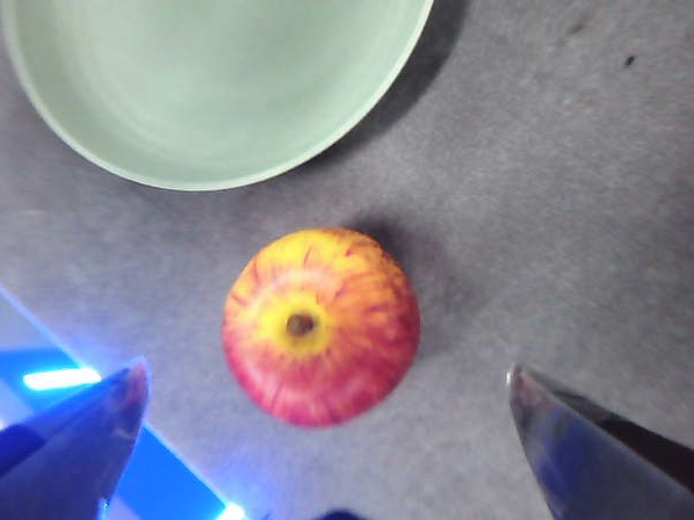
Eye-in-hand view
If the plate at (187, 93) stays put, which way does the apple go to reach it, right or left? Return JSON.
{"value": "left"}

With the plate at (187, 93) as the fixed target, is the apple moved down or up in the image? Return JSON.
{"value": "up"}

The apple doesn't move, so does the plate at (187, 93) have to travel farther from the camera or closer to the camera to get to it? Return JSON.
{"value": "closer"}

